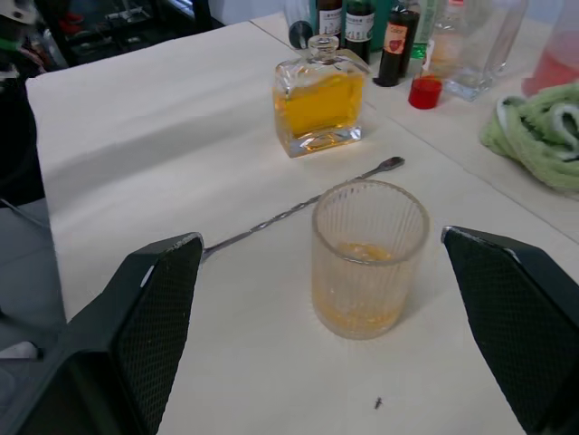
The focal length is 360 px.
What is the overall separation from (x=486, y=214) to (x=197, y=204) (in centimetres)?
27.6

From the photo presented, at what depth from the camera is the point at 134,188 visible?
0.37 metres

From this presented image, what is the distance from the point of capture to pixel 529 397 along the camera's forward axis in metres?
0.07

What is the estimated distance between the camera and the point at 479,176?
36.6cm

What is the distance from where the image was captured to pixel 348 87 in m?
0.37

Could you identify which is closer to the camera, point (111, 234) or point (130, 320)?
point (130, 320)

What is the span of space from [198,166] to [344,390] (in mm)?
272

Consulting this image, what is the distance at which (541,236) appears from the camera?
0.31 m

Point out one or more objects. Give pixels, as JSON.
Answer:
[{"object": "glass", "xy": [368, 257]}]

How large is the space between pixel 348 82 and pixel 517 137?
0.18m

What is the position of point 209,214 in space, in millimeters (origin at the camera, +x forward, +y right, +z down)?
(345, -78, 0)

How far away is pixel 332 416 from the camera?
22.3cm

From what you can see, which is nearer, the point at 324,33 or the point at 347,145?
the point at 347,145

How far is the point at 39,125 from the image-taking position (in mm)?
459

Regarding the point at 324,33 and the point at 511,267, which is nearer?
the point at 511,267

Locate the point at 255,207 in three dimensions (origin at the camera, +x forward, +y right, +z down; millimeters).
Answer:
(350, -34, -7)

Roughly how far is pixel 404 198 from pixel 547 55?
1.132ft

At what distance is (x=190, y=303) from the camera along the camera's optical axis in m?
0.09
